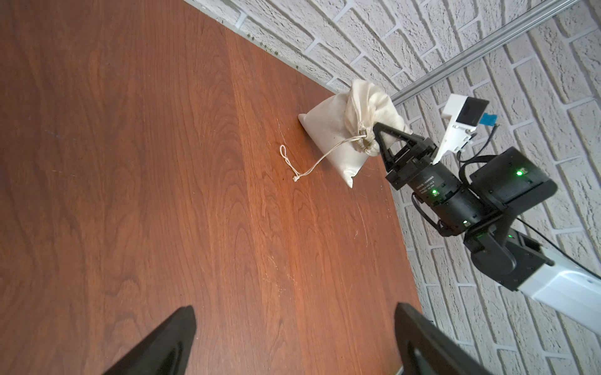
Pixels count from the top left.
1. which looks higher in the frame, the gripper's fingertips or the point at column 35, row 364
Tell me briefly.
In the frame, the gripper's fingertips appear higher than the point at column 35, row 364.
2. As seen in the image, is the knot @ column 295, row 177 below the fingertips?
No.
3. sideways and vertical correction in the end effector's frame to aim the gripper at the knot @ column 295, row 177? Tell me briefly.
It's 0.1 centimetres to the left and 7.5 centimetres down.
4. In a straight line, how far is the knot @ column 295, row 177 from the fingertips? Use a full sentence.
From the end effector fingertips to the knot @ column 295, row 177 it is 33.3 centimetres.
